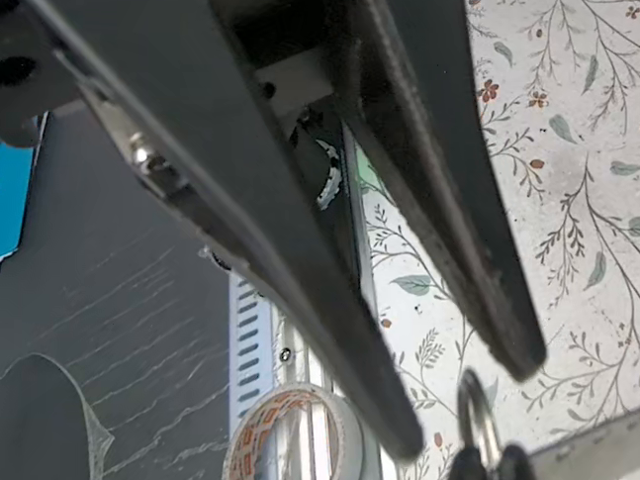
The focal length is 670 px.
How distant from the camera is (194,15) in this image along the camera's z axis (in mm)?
92

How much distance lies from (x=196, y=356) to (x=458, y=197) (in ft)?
1.726

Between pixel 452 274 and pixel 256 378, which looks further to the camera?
pixel 256 378

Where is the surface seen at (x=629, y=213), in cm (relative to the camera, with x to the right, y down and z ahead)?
(21.1, -1.5, 42.6)

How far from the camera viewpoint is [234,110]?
0.092 meters

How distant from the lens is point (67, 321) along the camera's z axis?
0.706 metres

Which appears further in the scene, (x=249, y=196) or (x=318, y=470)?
(x=318, y=470)

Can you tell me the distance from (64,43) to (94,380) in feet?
1.943

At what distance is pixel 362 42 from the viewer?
0.118m

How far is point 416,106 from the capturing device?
9.4 cm

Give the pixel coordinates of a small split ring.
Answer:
(476, 409)

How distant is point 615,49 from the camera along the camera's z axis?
0.471 meters

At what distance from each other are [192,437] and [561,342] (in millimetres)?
290

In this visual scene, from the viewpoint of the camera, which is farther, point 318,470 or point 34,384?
point 34,384

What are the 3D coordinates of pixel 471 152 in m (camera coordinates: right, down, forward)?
(0.022, -0.012, 0.093)

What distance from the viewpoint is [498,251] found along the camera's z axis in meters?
0.093

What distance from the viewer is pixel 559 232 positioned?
1.482 ft

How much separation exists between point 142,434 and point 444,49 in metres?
0.550
